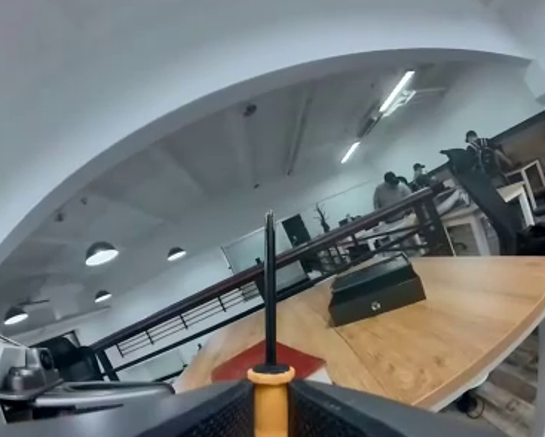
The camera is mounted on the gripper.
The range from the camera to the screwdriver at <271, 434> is eight centimetres.
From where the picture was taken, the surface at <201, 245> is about five hundred forty-nine centimetres away.
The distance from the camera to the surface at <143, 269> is five hundred fifteen centimetres.
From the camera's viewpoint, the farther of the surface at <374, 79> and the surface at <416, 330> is the surface at <374, 79>.
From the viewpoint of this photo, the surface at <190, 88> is one hundred forty-one centimetres away.
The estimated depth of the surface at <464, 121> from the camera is three hundred forty-one centimetres.
